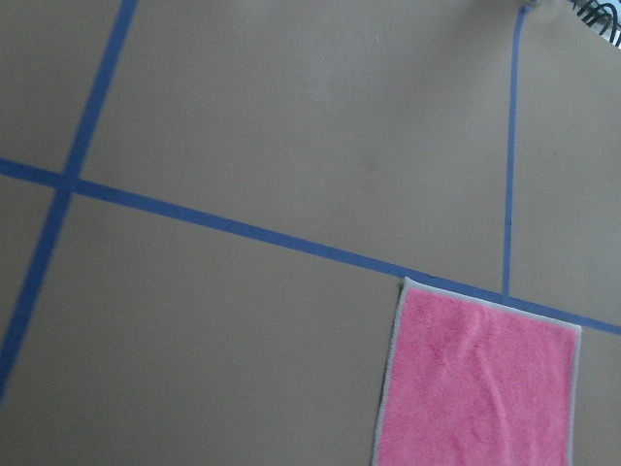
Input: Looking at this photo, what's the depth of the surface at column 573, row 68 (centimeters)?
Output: 57.5 cm
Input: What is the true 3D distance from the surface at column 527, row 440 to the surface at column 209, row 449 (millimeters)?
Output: 312 mm
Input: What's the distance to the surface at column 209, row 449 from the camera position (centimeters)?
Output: 30.3 cm
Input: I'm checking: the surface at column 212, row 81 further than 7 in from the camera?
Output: Yes
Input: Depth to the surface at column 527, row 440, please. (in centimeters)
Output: 43.4 cm
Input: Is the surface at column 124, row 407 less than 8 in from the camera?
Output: No
